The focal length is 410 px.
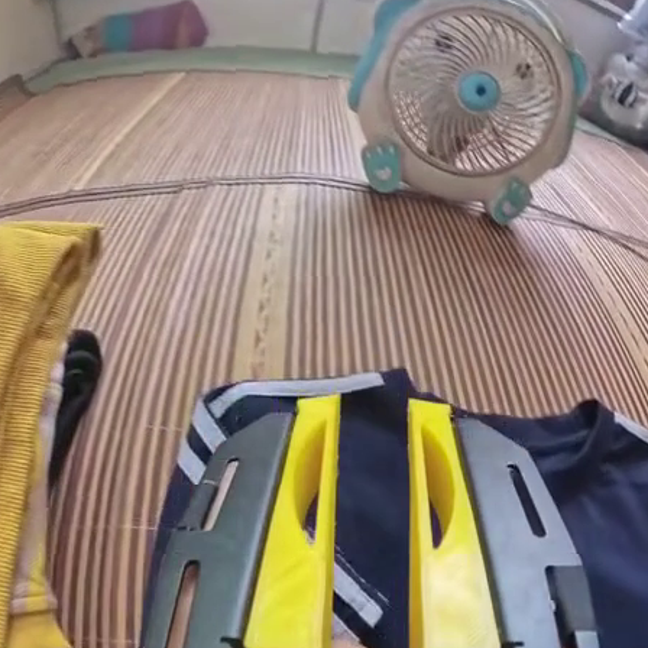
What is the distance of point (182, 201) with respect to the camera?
0.467 metres

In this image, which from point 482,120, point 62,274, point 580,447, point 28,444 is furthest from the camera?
point 482,120

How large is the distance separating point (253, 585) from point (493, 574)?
0.046m

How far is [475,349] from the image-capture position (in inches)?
13.41

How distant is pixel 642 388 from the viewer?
0.329 meters

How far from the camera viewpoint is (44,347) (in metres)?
0.179

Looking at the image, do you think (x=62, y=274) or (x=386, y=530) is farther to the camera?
(x=386, y=530)

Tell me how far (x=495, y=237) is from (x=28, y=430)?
0.493m

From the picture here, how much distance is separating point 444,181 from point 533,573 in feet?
1.612

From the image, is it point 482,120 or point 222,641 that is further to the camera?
point 482,120

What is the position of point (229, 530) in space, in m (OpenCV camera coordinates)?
(-0.021, 0.041, 0.075)

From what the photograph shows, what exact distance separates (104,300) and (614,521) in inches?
18.51

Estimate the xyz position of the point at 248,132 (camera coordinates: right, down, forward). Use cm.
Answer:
(-12.6, -31.1, 63.3)

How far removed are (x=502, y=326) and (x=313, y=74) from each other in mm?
892

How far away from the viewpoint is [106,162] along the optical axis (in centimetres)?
55.6

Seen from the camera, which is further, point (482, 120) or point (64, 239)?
point (482, 120)

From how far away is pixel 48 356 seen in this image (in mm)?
178

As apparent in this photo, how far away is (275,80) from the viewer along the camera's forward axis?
892mm

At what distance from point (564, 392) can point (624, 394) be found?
7.5 centimetres

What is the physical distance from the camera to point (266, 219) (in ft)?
1.448

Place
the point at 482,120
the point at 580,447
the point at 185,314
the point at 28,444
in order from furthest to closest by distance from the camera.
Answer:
the point at 482,120 > the point at 185,314 > the point at 580,447 > the point at 28,444

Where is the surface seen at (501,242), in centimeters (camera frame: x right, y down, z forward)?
(21.2, -10.8, 47.0)

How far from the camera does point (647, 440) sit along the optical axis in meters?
0.274
